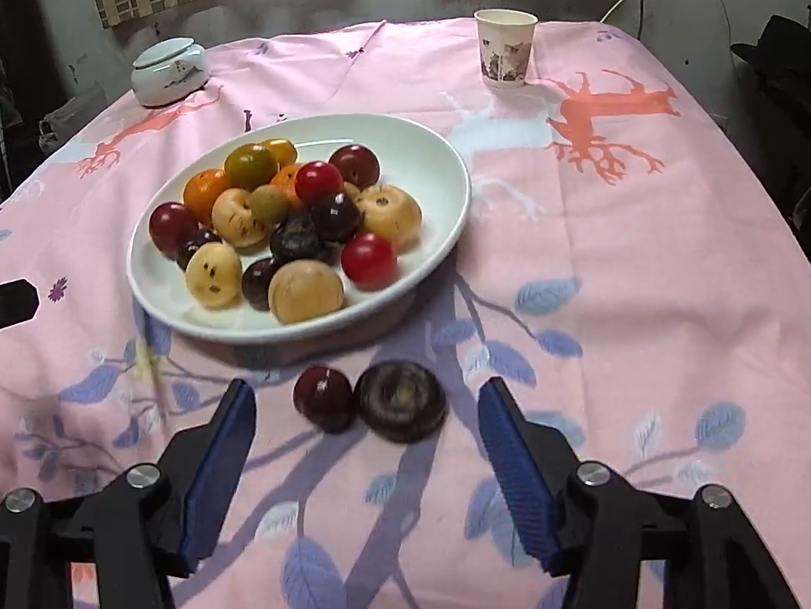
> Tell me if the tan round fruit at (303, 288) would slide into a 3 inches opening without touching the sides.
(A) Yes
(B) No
(A) Yes
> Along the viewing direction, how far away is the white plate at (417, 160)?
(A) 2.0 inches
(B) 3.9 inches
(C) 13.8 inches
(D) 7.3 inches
(C) 13.8 inches
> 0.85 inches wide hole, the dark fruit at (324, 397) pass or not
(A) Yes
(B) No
(B) No
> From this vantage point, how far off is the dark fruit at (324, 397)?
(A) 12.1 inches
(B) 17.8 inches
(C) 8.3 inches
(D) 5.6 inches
(C) 8.3 inches
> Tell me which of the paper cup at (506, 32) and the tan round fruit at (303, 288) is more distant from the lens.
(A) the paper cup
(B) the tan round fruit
(A) the paper cup
